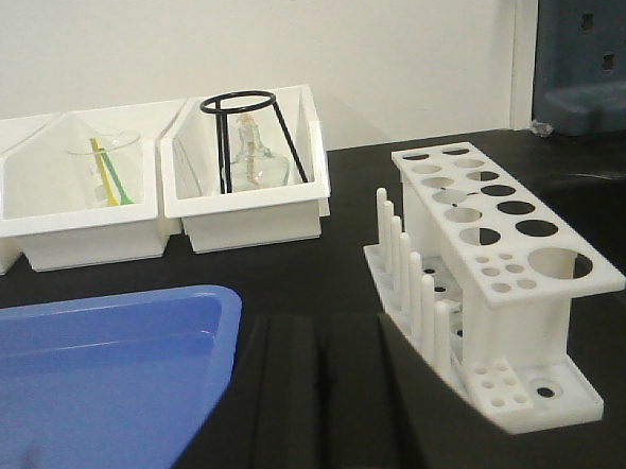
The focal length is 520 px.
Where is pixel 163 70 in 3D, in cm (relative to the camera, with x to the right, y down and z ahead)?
(-20.0, -22.1, 71.0)

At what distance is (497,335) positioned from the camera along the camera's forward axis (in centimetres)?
30.9

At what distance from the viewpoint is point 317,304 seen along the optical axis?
0.433 metres

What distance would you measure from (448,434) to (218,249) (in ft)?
1.543

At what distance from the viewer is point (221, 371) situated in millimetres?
329

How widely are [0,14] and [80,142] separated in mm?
196

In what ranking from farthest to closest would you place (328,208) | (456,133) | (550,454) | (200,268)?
(456,133), (328,208), (200,268), (550,454)

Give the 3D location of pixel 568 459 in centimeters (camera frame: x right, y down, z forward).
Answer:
(13.5, 11.9, 28.3)

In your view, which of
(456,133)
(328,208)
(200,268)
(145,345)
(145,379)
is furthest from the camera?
(456,133)

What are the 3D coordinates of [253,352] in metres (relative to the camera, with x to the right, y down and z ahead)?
(-0.011, 0.022, 0.097)

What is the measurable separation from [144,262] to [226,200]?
0.367 feet

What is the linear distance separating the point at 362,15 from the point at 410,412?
0.685 meters

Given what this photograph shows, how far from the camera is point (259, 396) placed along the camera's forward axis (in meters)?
0.084

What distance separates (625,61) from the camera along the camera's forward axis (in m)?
0.686

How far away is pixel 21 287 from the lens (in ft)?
1.691

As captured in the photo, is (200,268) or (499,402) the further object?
(200,268)

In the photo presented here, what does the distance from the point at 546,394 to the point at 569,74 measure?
52.7 cm

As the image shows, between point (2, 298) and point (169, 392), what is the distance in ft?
0.782

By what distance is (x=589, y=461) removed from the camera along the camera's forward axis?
28.1 cm

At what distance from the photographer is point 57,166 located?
600mm

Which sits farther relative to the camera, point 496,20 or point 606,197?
point 496,20

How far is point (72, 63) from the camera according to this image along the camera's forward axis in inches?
27.62

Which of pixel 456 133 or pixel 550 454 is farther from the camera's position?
pixel 456 133
